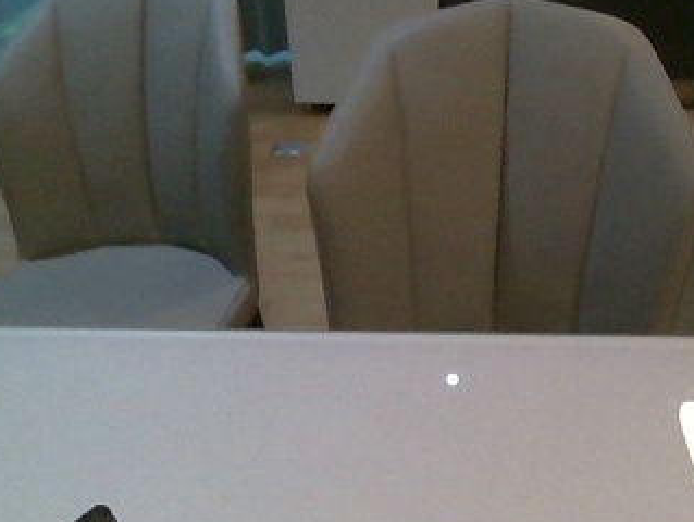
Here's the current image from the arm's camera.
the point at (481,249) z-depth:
42.8 inches.
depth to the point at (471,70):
40.8 inches.
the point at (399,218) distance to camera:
41.9 inches.
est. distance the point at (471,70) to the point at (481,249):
8.5 inches.
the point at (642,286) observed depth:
40.1 inches.
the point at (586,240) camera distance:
41.6 inches.
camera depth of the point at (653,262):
39.6 inches.
